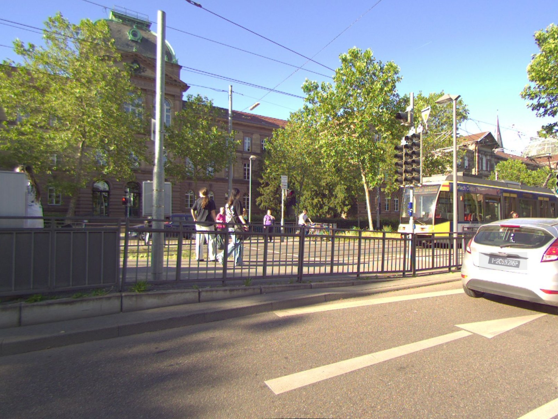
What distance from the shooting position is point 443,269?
818cm

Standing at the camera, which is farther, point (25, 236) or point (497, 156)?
point (497, 156)

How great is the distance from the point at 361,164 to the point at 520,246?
19.5 metres

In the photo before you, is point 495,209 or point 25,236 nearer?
point 25,236

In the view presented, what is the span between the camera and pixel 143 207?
5225mm

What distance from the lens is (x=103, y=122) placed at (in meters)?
22.7

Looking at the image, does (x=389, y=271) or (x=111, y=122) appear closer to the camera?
(x=389, y=271)

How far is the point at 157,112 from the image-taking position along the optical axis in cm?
517

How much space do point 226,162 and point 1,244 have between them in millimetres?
22960

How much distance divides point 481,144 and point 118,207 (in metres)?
68.1

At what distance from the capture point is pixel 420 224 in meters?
14.4

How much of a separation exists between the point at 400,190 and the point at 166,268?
12.3 meters

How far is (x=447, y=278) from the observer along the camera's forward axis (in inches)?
291

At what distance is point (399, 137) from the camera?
452 inches

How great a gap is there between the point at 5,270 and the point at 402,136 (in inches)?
422

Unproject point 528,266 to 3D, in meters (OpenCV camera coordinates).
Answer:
(3.66, 0.79, 4.77)

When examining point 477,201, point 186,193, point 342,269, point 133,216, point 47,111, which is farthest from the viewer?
point 186,193

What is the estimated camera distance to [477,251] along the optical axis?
5446 millimetres

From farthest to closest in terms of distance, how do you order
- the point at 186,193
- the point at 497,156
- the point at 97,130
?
the point at 497,156, the point at 186,193, the point at 97,130

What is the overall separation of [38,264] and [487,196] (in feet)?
60.8

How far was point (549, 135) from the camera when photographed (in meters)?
17.4

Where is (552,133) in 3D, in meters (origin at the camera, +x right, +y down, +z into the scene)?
(14.54, -3.85, 17.27)

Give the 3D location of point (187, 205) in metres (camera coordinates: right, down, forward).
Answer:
(-2.06, -0.08, 7.95)
